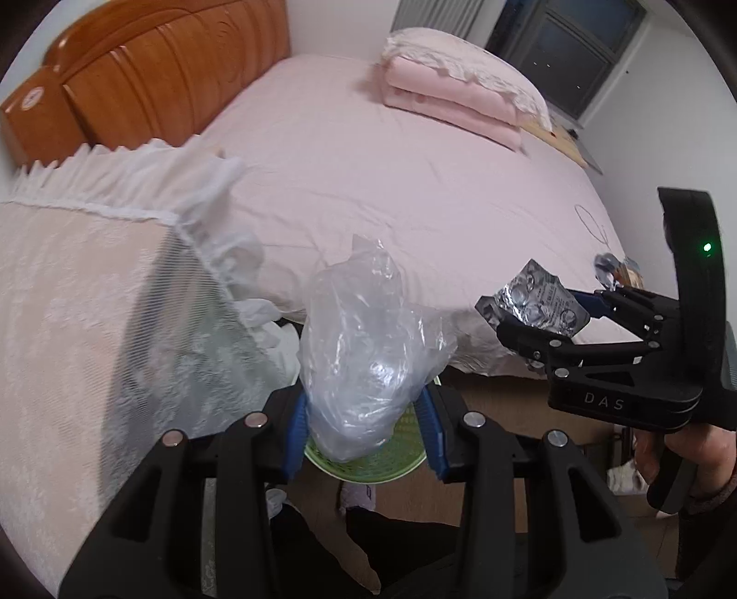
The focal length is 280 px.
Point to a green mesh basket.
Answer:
[396,456]

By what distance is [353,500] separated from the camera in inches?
30.28

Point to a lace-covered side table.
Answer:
(69, 323)

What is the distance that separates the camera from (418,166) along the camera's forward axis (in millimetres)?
794

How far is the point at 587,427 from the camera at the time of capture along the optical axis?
41.82 inches

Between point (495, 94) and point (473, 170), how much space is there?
1.259 ft

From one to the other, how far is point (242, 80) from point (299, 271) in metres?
0.924

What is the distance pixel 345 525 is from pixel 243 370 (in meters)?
0.796

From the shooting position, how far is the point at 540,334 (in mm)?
143

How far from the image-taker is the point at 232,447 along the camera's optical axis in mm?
64

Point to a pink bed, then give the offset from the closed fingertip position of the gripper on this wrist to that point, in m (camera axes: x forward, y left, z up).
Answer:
(392, 184), offset (0.595, -0.079, 0.348)

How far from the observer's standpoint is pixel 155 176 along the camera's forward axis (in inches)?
7.84

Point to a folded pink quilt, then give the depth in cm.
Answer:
(456, 97), 84.8 cm

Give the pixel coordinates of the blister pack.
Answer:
(535, 302)

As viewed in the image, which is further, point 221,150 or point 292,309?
point 292,309

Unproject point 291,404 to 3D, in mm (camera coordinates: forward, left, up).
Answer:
(90, 24, -35)

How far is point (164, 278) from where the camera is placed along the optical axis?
191mm

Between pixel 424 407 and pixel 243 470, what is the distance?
0.066 m

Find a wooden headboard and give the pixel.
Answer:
(152, 74)

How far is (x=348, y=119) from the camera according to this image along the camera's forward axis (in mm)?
852

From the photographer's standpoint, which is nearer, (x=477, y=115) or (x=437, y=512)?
(x=437, y=512)

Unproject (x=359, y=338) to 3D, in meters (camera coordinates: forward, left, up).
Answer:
(0.110, 0.001, -0.015)

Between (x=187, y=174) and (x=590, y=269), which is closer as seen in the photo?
(x=187, y=174)
